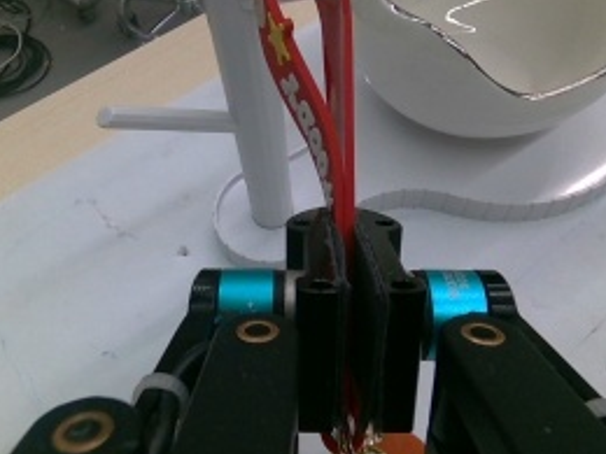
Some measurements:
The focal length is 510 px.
Input: What's the camera's distance to the spot at 131,322?
Output: 233 millimetres
Input: what depth is the spot at 464,401 at
Output: 66 millimetres
Input: Give me the depth of the spot at 110,252.
Output: 252 millimetres
Input: Along the viewing direction, how far away is the spot at 471,157?
Output: 257 millimetres
Input: What is the distance between the camera and the spot at 576,182?
Output: 247 millimetres
Input: From the camera's point of view, is the spot at 75,266 more than 500 millimetres away? Write 1 for yes and 0 for no.
Output: 0
